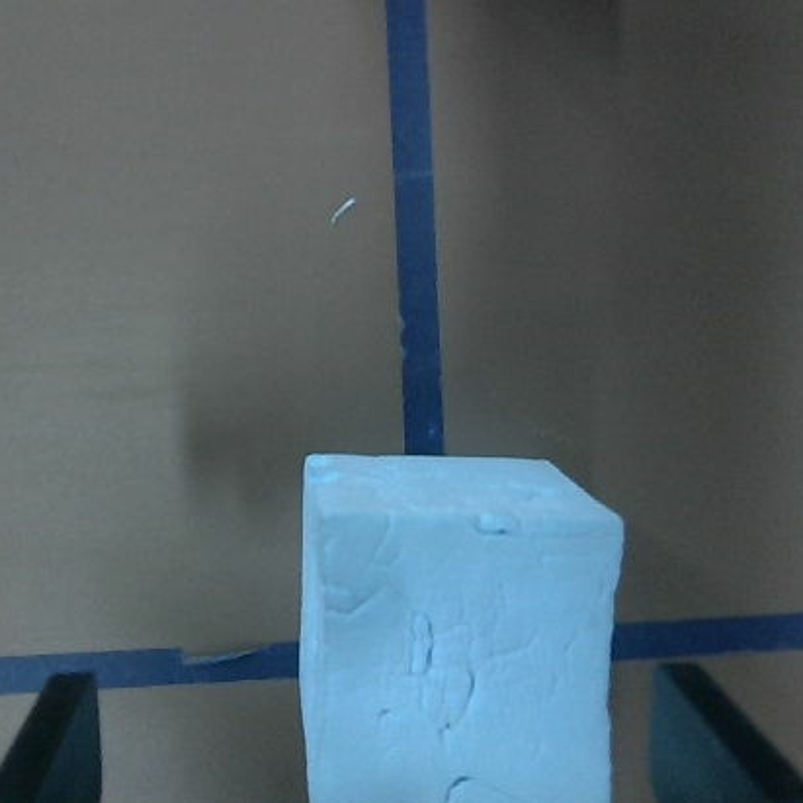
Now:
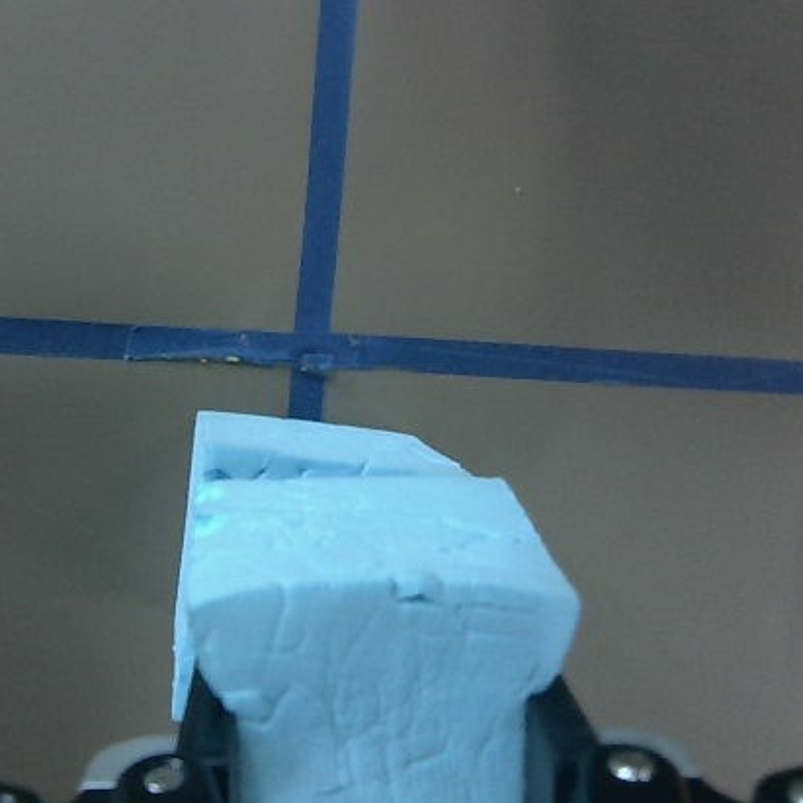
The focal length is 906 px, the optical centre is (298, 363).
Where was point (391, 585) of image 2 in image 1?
moved
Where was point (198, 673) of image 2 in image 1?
moved
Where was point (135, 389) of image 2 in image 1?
out of view
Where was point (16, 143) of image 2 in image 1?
out of view
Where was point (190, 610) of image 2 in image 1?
moved
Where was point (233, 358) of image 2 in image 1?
out of view
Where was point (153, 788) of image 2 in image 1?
on the gripper
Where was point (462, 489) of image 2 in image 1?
moved
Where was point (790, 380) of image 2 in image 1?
out of view
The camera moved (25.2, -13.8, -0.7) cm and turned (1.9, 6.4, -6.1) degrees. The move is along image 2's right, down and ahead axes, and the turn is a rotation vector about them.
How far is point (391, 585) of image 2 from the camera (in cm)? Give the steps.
In image 1: it moved, so can't triangulate
Depth ≈ 13.0 cm
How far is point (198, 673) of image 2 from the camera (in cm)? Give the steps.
In image 1: it moved, so can't triangulate
Depth ≈ 13.5 cm
